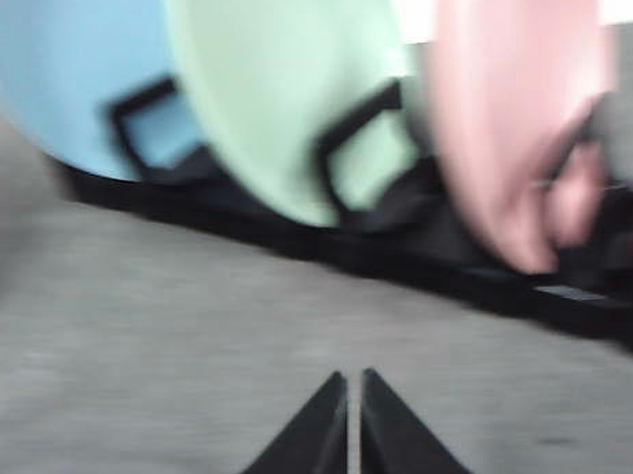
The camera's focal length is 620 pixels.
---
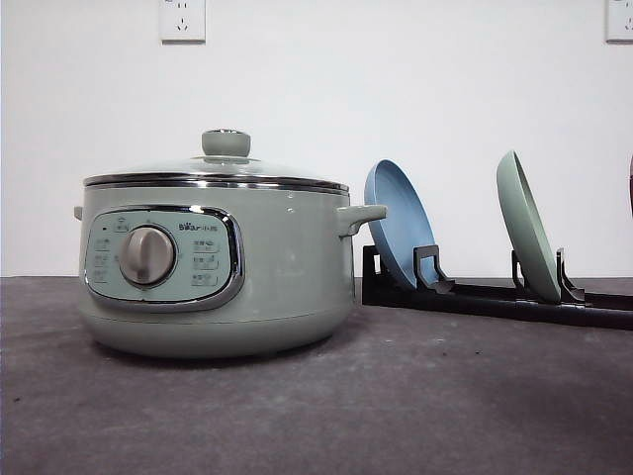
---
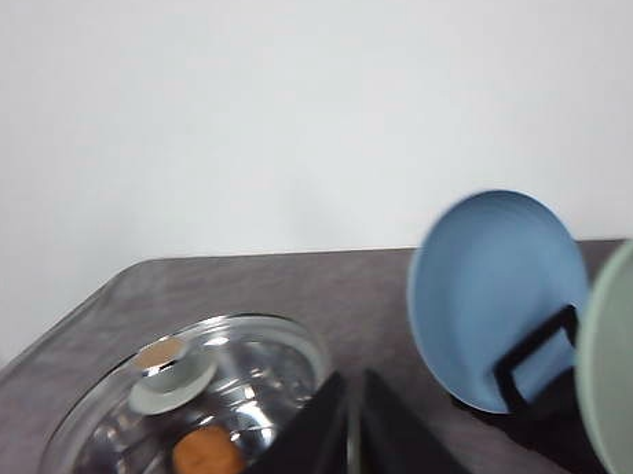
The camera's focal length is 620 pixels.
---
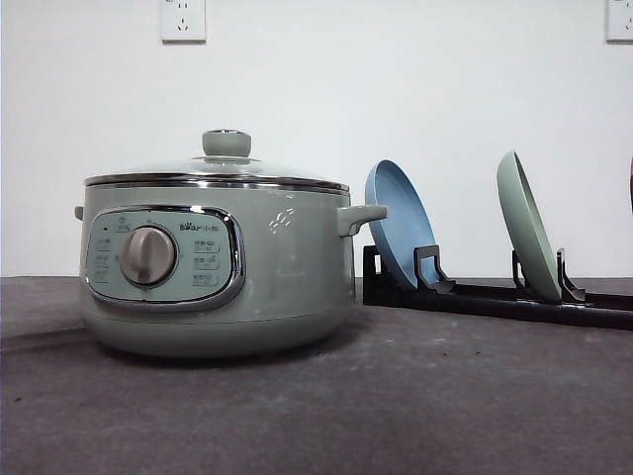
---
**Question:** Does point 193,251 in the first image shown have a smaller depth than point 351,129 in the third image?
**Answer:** Yes.

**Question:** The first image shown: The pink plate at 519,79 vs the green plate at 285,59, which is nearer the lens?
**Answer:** The pink plate.

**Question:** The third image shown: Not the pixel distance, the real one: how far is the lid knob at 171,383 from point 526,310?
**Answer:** Approx. 327 millimetres.

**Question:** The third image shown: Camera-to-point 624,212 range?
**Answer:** Approx. 732 millimetres.

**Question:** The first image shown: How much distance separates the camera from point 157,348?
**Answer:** Approx. 320 millimetres.

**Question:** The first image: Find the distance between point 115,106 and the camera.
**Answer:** Approx. 400 millimetres.

